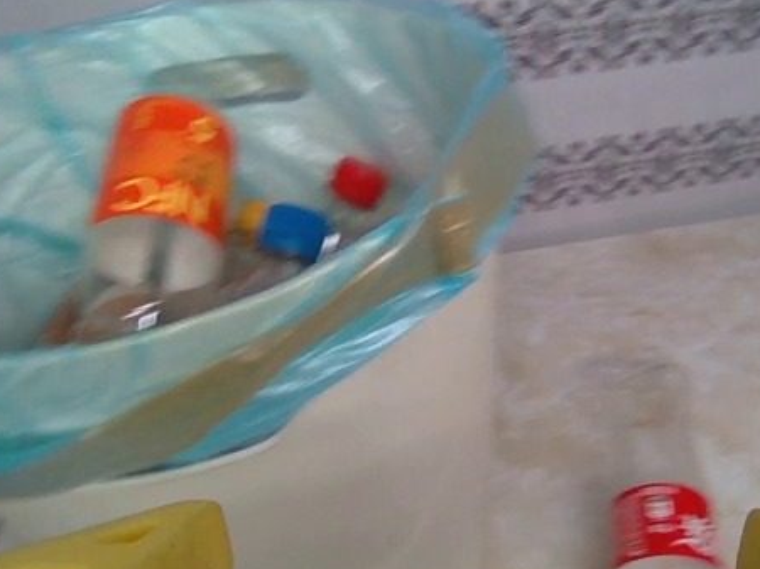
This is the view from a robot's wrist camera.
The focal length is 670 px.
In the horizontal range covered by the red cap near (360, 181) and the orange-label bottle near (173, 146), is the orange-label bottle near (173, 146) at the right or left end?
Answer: left
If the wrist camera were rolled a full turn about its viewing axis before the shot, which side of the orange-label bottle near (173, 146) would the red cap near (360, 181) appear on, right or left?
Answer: right
